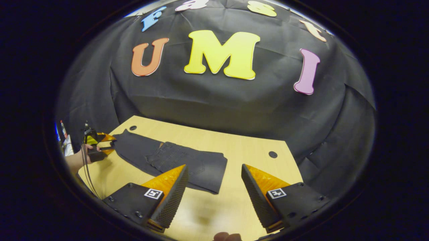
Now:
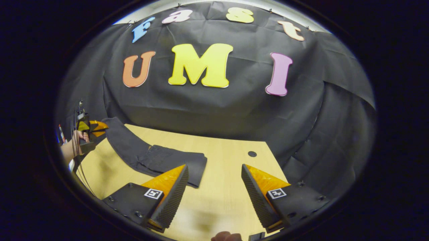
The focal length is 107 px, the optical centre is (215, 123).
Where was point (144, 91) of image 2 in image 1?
[156, 79]
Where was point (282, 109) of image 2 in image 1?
[305, 109]
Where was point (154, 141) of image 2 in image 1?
[166, 136]
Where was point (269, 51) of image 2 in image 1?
[297, 46]
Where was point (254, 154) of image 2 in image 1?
[275, 155]
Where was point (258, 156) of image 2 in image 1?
[279, 157]
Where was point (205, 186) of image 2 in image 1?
[225, 190]
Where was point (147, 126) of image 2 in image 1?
[159, 118]
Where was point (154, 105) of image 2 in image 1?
[167, 96]
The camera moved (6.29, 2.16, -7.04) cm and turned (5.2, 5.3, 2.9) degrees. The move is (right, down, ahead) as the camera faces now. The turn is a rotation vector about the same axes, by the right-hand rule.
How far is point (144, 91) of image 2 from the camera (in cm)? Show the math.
Same point in image 1: (156, 79)
Lens distortion: too large to triangulate
Depth: about 61.0 cm
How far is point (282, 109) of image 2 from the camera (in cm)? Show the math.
Same point in image 1: (305, 109)
Lens distortion: too large to triangulate
Depth: about 59.1 cm
